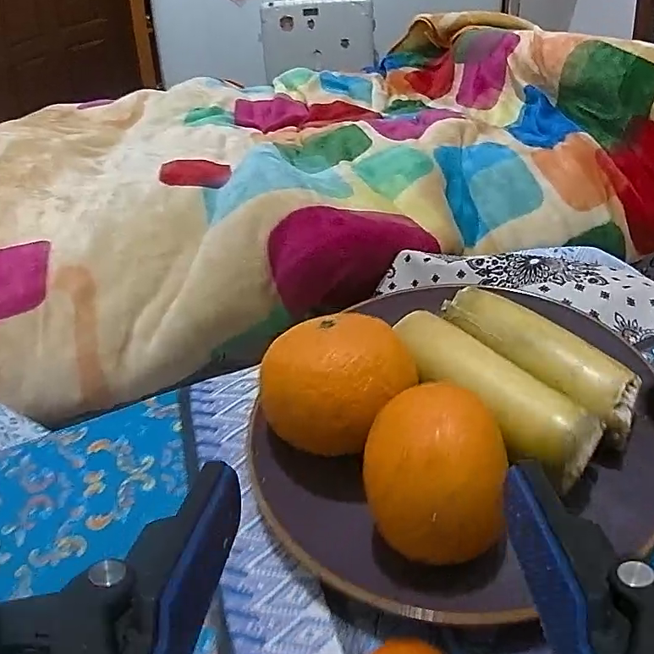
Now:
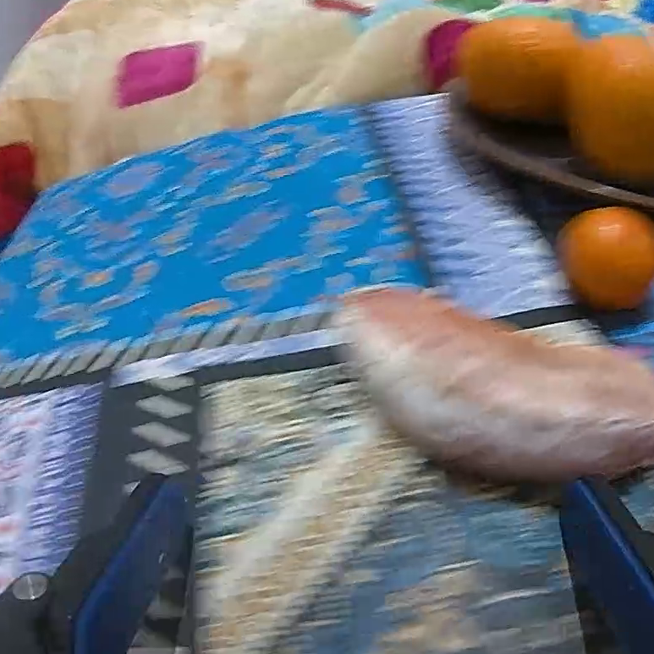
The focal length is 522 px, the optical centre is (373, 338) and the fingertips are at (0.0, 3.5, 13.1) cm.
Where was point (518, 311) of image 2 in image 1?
out of view
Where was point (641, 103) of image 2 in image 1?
[448, 501]
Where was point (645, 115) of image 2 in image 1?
[451, 513]
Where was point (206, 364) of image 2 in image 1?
out of view
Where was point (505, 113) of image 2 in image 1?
[312, 452]
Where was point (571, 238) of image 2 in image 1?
out of view
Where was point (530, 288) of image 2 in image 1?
out of view
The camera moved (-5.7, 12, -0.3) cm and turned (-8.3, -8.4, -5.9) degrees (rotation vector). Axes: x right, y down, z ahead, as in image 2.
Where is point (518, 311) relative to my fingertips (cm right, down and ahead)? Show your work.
Match in image 1: out of view, so can't triangulate
Estimated depth ≈ 16.2 cm
Right of the camera = (x − centre x) × depth ÷ focal length = (518 − 373) × 16.2 ÷ 522 = 4.5 cm
Down from the camera = (y − centre y) × depth ÷ focal length = (311 − 338) × 16.2 ÷ 522 = -0.8 cm
Offset = (right, down, depth) − fingertips = (4.5, -0.8, 16.2) − (0.0, 3.5, 13.1) = (4.5, -4.3, 3.1) cm
Would closing now pinch that exact spot? no
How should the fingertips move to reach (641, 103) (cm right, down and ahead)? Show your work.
Match in image 1: (448, 501)
Lens distortion: too large to triangulate
Estimated depth ≈ 16.0 cm
Right of the camera ≈ 9.9 cm
Down from the camera ≈ -8.7 cm
Offset = (right, down, depth) − fingertips = (9.9, -8.7, 16.0) − (0.0, 3.5, 13.1) = (9.9, -12.2, 2.9) cm
Would closing now pinch that exact spot? no
